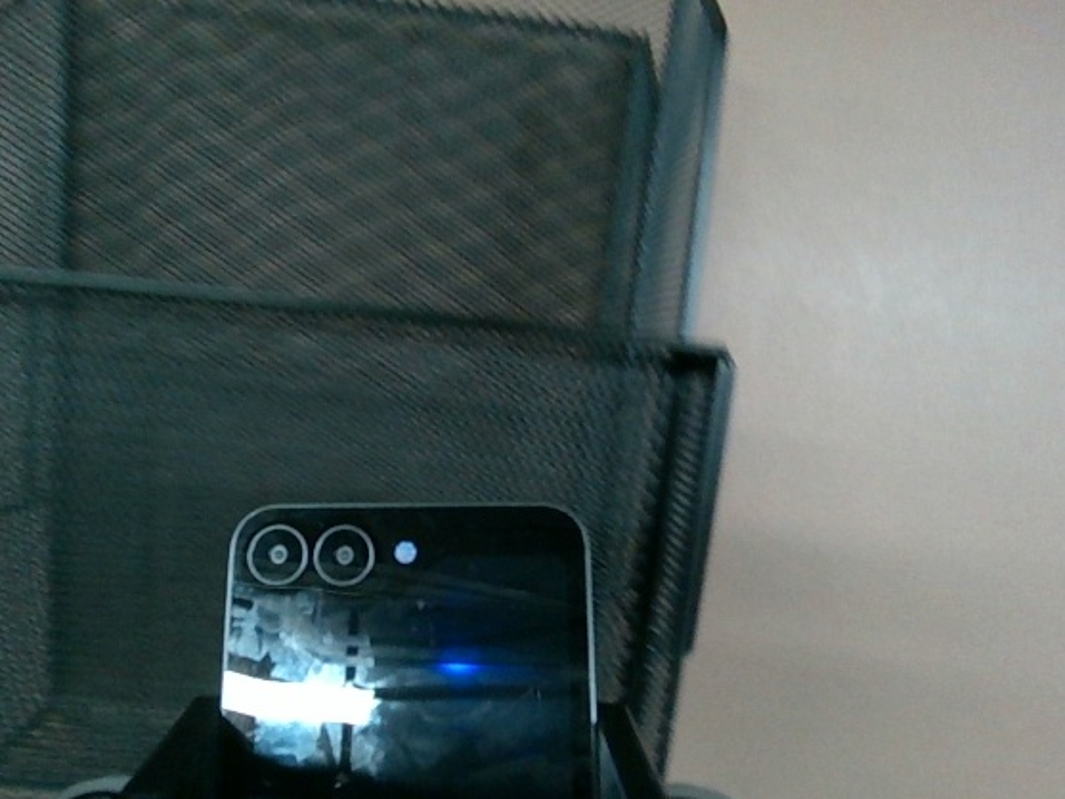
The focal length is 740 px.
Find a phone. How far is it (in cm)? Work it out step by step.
Pixel: (412, 698)
Edge pixels: (224, 710), (595, 710)
Size in pixels = 595 - 224 = 371 px
Physical size ≈ 7.5 cm
Depth = focal length · physical size / size in pixels = 740 · 7.5 / 371 = 15.0 cm
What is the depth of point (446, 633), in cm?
15.9
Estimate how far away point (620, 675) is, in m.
0.231
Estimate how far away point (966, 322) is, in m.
0.336
